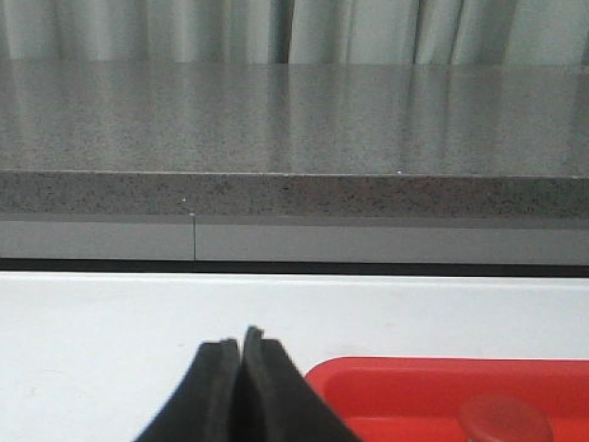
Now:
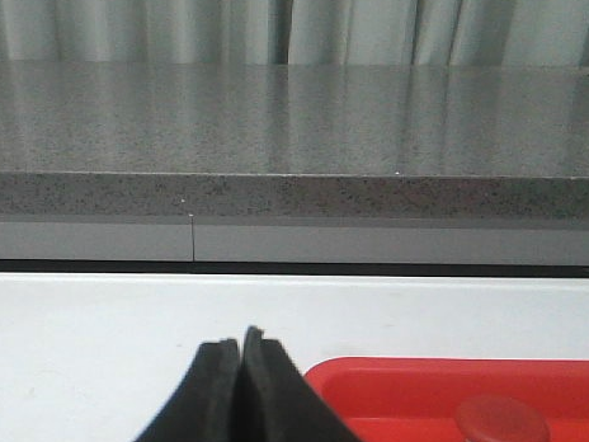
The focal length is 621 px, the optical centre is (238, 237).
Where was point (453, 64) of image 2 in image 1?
[455, 63]
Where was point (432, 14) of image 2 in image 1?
[433, 14]
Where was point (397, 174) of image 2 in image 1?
[399, 173]
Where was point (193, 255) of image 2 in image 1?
[195, 255]
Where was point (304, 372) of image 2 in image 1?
[304, 372]
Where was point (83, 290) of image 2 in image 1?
[84, 289]
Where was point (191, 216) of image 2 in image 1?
[192, 215]
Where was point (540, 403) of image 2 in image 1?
[542, 403]
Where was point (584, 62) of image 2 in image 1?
[586, 62]
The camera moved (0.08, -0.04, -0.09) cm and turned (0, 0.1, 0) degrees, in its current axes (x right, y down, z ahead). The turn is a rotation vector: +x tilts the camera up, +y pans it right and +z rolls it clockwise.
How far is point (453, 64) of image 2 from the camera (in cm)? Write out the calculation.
Match in image 1: (455, 63)
Lens distortion: small
Corrected for the turn = (455, 63) rotated by (0, -0.1, 0) degrees = (454, 63)
Disparity in x = 454 − 453 = 1 px, too small to triangulate
Depth by eye ≈ 107.9 cm
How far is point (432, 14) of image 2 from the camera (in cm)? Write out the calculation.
Match in image 1: (433, 14)
Lens distortion: small
Corrected for the turn = (433, 14) rotated by (0, -0.1, 0) degrees = (432, 14)
Disparity in x = 432 − 432 = 0 px, too small to triangulate
Depth by eye ≈ 104.1 cm
